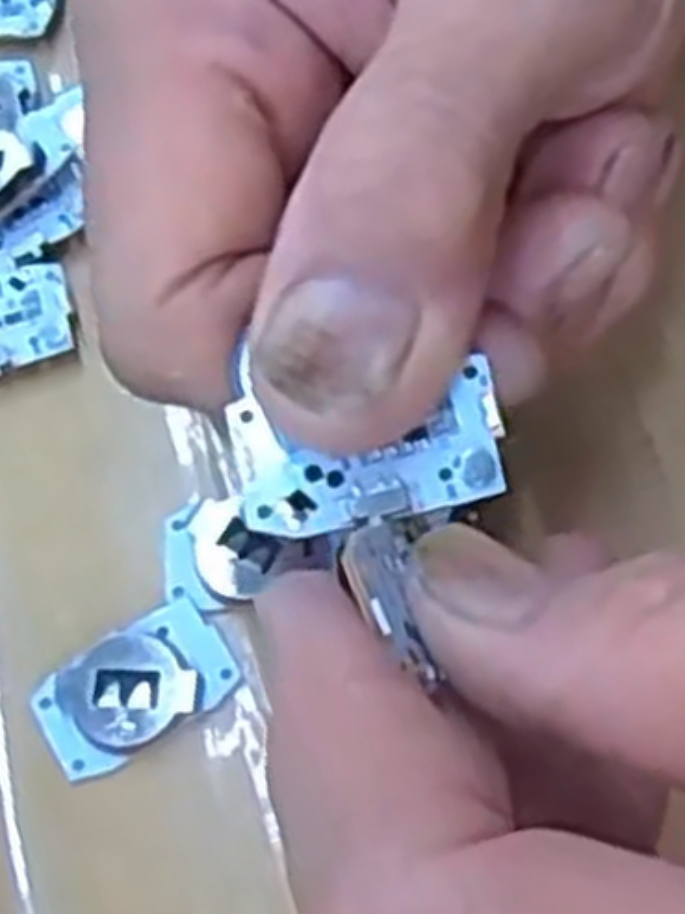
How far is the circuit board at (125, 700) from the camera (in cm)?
21.1
